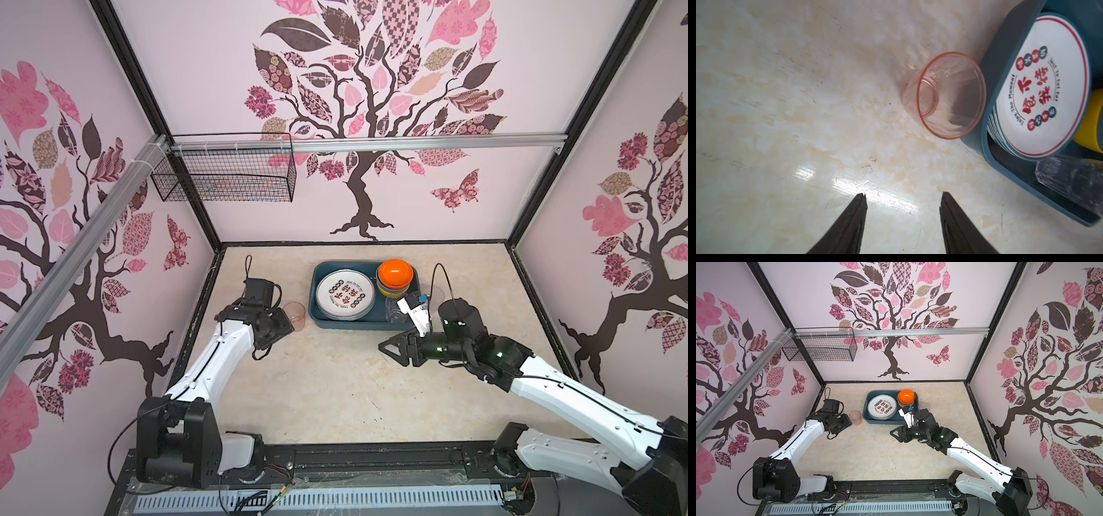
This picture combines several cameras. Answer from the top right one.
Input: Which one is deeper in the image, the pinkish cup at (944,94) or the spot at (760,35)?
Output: pinkish cup at (944,94)
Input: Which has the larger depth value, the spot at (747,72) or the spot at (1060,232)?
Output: spot at (1060,232)
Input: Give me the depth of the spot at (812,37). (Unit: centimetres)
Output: 15.7
